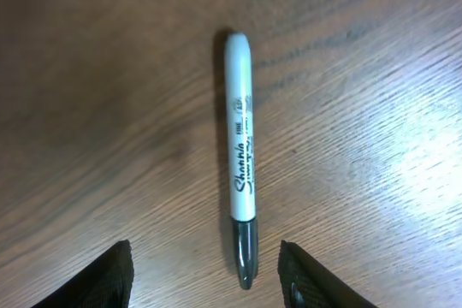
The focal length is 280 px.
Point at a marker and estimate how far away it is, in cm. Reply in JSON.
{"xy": [237, 47], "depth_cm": 11.4}
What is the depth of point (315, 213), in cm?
15.0
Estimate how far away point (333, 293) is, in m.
0.060
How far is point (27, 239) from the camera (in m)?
0.171
